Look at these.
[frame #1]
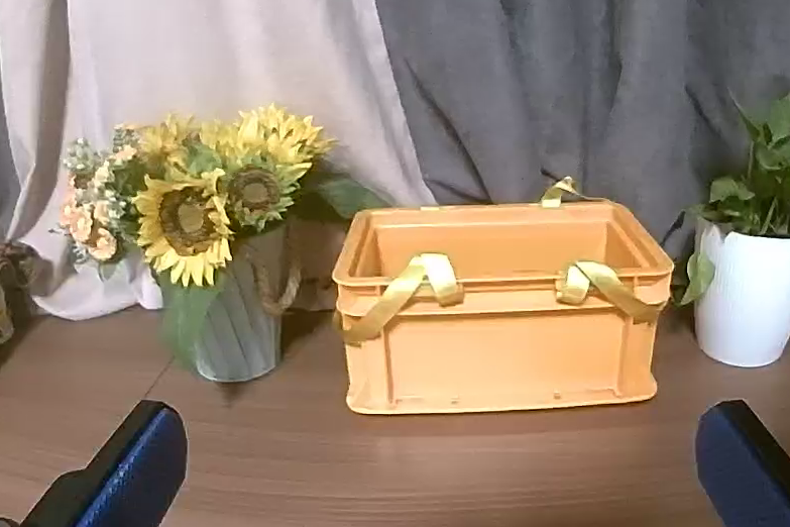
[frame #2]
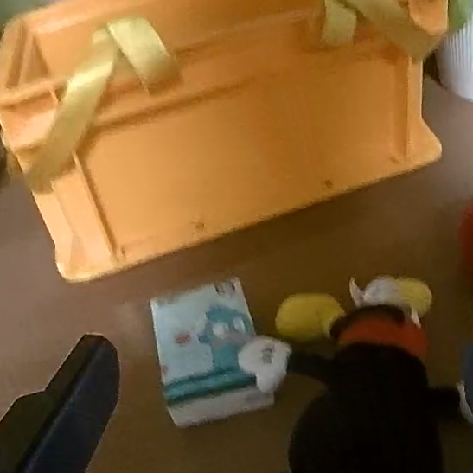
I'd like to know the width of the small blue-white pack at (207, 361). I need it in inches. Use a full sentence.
A gripper closing on the small blue-white pack at (207, 361) needs an opening of about 1.9 in.

